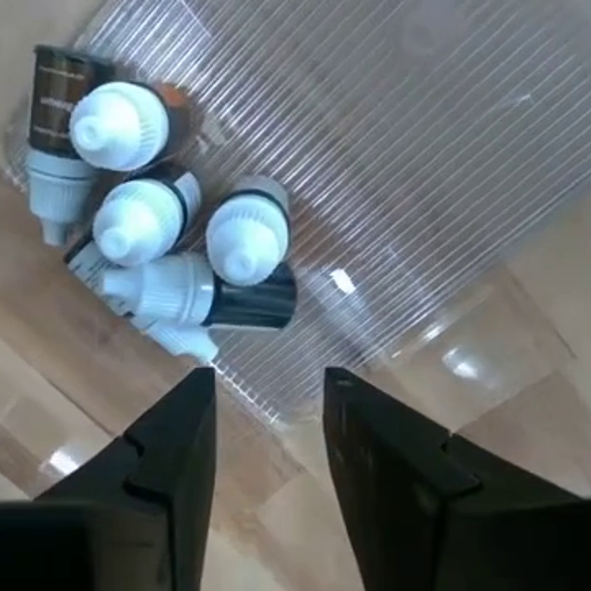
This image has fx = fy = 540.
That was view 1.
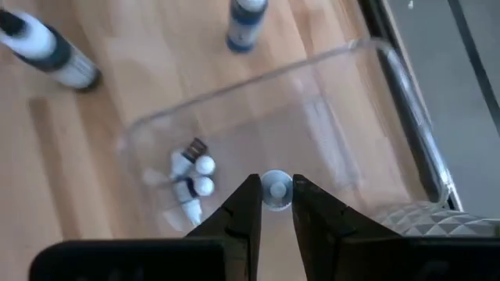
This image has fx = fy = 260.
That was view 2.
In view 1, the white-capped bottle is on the left.
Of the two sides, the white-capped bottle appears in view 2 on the left.
